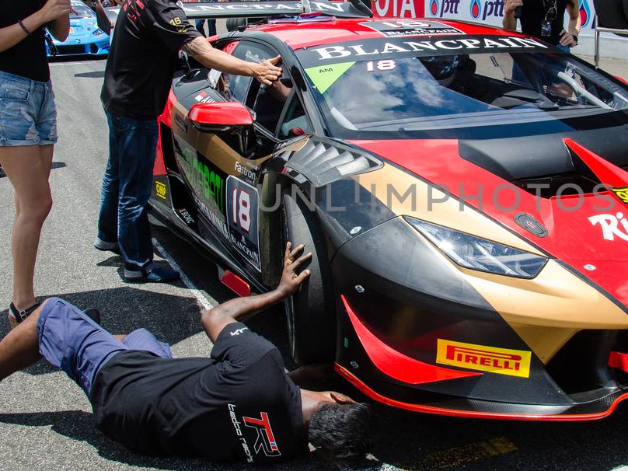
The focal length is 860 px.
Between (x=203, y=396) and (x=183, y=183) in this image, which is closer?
(x=203, y=396)

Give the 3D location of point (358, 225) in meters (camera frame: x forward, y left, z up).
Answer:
(2.86, -0.15, 0.04)

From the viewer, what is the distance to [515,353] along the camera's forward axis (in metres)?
2.51

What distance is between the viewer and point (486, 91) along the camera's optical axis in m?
3.70

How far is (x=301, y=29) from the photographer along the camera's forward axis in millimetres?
4270

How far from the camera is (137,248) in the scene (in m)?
4.66

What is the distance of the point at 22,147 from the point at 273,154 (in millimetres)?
1149

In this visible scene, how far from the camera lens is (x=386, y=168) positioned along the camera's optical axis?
301 centimetres

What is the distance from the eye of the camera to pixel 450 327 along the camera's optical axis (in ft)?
8.43

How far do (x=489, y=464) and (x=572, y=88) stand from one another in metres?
1.91

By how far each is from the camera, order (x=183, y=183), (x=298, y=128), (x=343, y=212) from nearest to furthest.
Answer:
(x=343, y=212)
(x=298, y=128)
(x=183, y=183)

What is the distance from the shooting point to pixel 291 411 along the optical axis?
2.65 meters

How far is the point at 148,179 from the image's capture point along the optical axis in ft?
15.1

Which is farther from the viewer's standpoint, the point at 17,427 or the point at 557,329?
the point at 17,427

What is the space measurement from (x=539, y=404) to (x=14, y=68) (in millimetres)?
2672

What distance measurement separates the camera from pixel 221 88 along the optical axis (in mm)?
4550

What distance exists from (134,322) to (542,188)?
6.80 feet

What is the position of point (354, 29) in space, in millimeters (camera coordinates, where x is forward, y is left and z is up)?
(4144, -198, 999)

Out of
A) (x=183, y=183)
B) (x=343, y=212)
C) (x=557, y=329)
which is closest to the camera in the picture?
(x=557, y=329)

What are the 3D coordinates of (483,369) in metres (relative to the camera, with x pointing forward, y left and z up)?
(2.56, -0.51, -0.40)

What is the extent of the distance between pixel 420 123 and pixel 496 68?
0.72 metres

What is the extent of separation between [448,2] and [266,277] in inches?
616

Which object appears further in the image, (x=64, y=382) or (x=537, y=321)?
(x=64, y=382)
